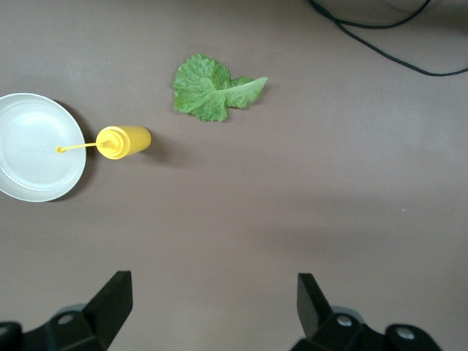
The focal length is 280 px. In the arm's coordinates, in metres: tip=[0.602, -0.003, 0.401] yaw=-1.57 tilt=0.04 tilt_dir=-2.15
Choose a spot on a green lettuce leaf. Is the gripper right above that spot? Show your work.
Green lettuce leaf: at (205, 91)
Going straight down, the gripper lands at: (221, 178)
Gap right in the image ≈ -0.025 m
Gap up in the image ≈ 0.164 m
Image right, in the arm's axes = (cos(yaw), sin(yaw)) = (cos(-1.57), sin(-1.57)) = (0.001, -1.000)
Image up, in the arm's axes = (-sin(yaw), cos(yaw)) = (1.000, 0.001)
Move = gap right * image right + gap up * image up = -0.025 * (0.001, -1.000) + 0.164 * (1.000, 0.001) = (0.164, 0.025) m
New position = tip + move = (0.602, -0.003) + (0.164, 0.025) = (0.766, 0.022) m
Distance to move = sqrt(0.164^2 + 0.025^2) = 0.166 m
Lined up (within 0.02 m)? 0.166 >= 0.02, so no
